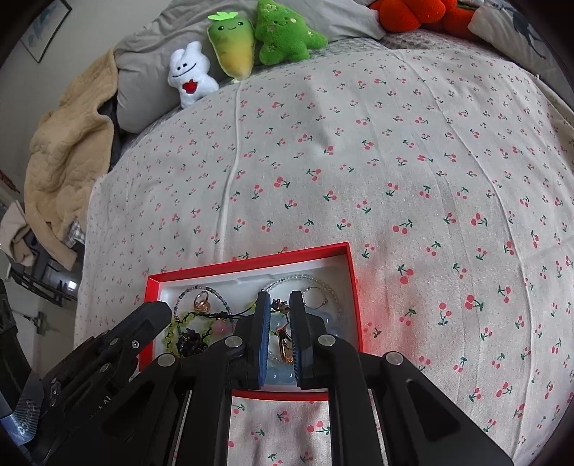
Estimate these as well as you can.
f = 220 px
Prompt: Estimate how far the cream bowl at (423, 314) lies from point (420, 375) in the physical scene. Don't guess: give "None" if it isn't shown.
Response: None

Prompt: How far off is point (231, 266) from whoever took this picture?
Response: 0.162m

Prompt: Estimate the distance between the camera and the small dark trinket at (279, 305). Don't guess: give "None" if it isn't shown.
Response: 0.152m

